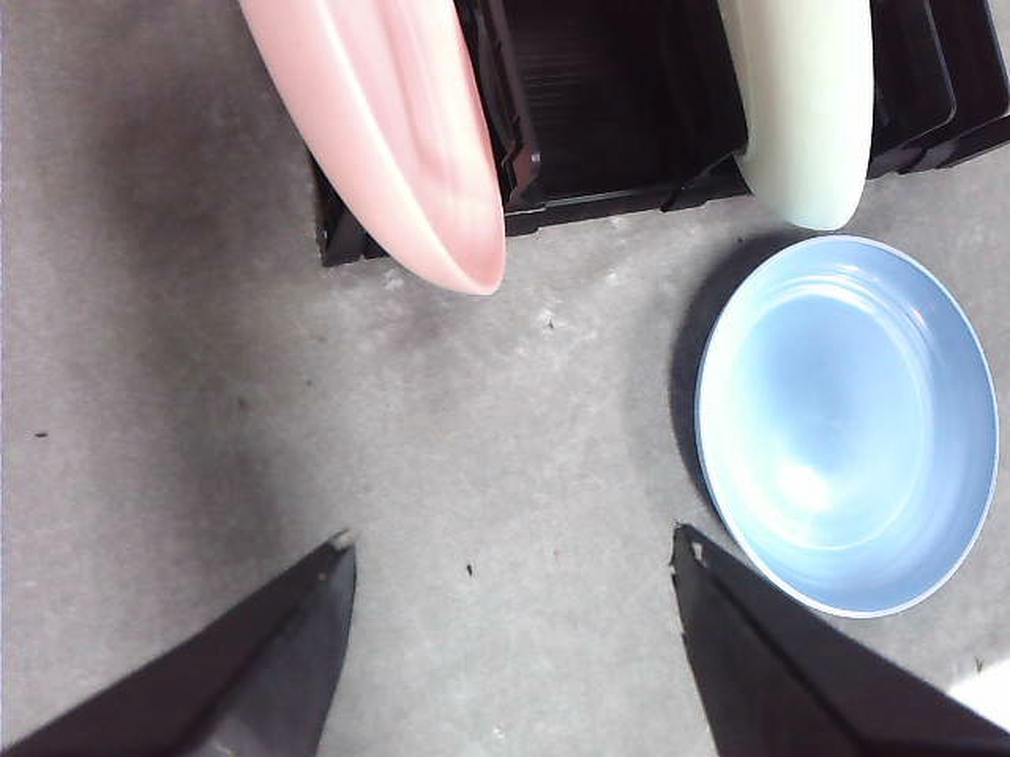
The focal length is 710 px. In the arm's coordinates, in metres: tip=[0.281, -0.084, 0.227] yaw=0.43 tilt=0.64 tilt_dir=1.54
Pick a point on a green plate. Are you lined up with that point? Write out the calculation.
Green plate: at (805, 95)
Going straight down, the gripper lands at: (376, 538)
Error right in the picture ≈ 0.117 m
Error up in the picture ≈ 0.143 m
Picture right, in the arm's axes = (cos(yaw), sin(yaw)) = (cos(0.43), sin(0.43)) = (0.909, 0.417)
Picture up, in the arm's axes = (-sin(yaw), cos(yaw)) = (-0.417, 0.909)
Move = error right × picture right + error up × picture up = 0.117 × (0.909, 0.417) + 0.143 × (-0.417, 0.909) = (0.047, 0.179) m
New position = tip + move = (0.281, -0.084) + (0.047, 0.179) = (0.328, 0.095) m
Length of the move = √(0.047² + 0.179²) = 0.185 m
Lined up (within 0.02 m)? 0.185 ≥ 0.02, so no
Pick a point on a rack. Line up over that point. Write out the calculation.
Rack: at (616, 111)
Going straight down, the gripper lands at: (376, 538)
Error right in the picture ≈ 0.114 m
Error up in the picture ≈ 0.215 m
Picture right, in the arm's axes = (cos(yaw), sin(yaw)) = (cos(0.43), sin(0.43)) = (0.909, 0.417)
Picture up, in the arm's axes = (-sin(yaw), cos(yaw)) = (-0.417, 0.909)
Move = error right × picture right + error up × picture up = 0.114 × (0.909, 0.417) + 0.215 × (-0.417, 0.909) = (0.014, 0.243) m
New position = tip + move = (0.281, -0.084) + (0.014, 0.243) = (0.295, 0.159) m
Length of the move = √(0.014² + 0.243²) = 0.243 m
Lined up before the move (within 0.02 m)? 0.243 ≥ 0.02, so no
